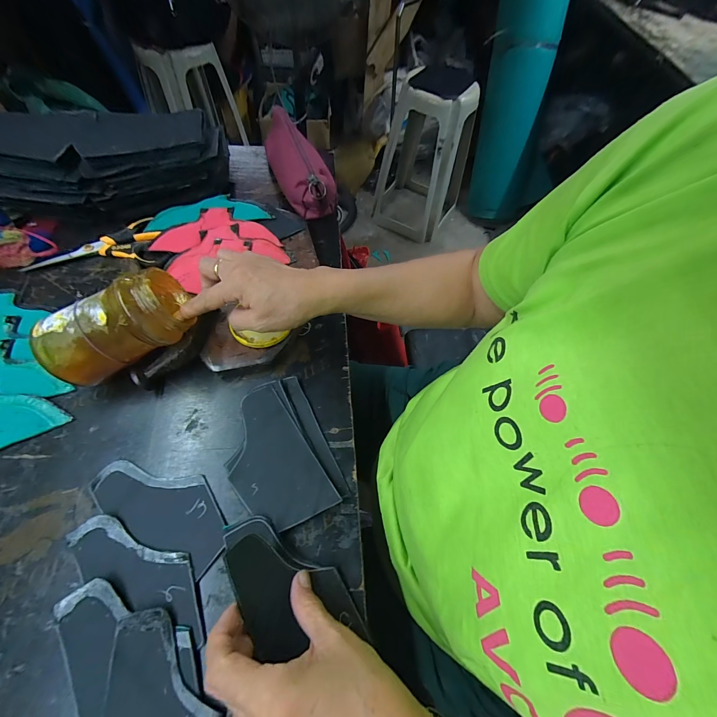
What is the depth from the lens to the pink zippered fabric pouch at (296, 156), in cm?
51.8
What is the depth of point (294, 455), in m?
0.32
